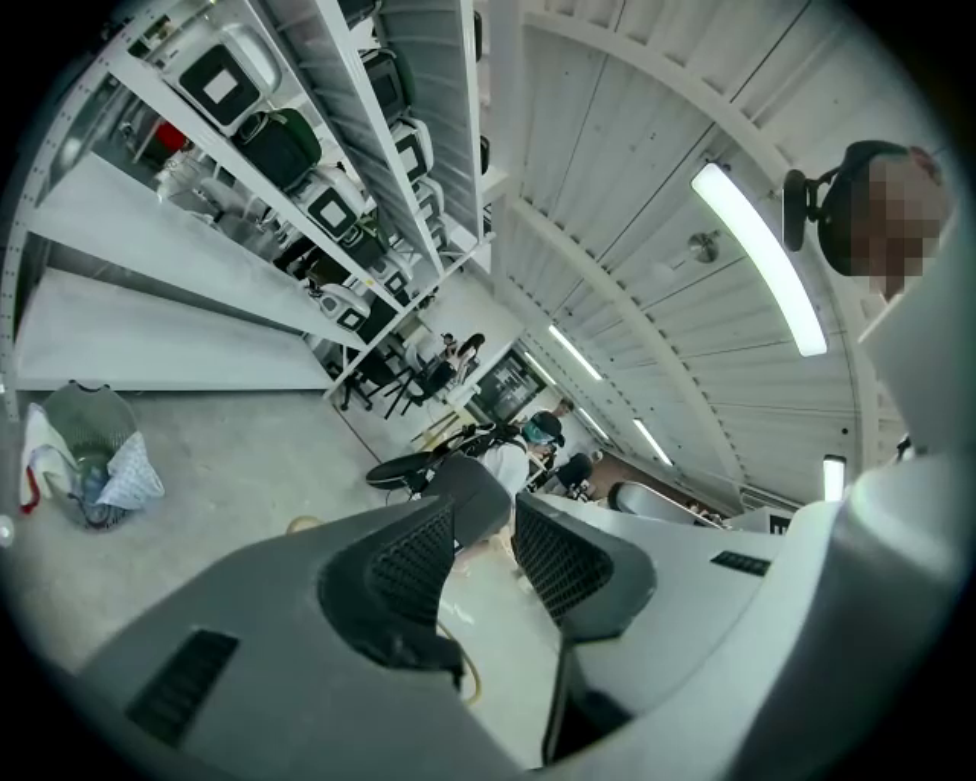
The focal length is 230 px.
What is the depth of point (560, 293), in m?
3.435
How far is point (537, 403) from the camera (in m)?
4.773
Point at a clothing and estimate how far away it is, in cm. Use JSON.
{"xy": [507, 462], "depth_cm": 117.6}
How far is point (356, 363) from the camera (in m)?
1.761
